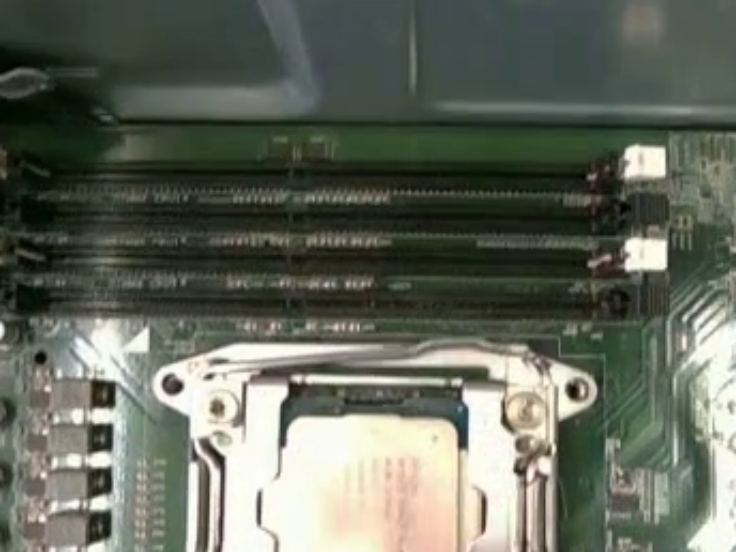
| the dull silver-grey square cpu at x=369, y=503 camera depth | 18.5 cm. |
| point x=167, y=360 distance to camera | 20.1 cm. |
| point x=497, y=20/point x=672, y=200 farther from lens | Point x=672, y=200. |
